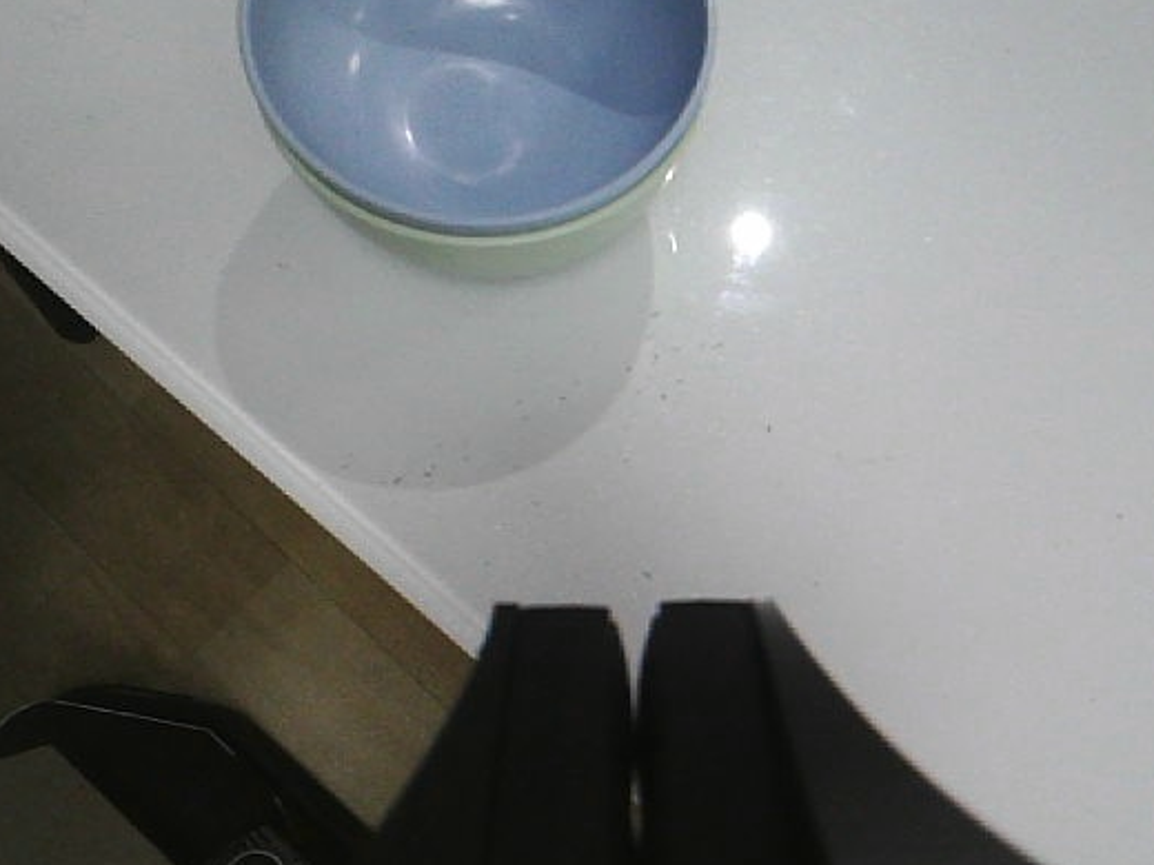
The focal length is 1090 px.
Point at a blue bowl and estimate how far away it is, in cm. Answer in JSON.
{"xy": [478, 54], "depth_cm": 37.4}
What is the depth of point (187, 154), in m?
0.38
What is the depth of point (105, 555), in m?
1.08
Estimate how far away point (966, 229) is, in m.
0.38
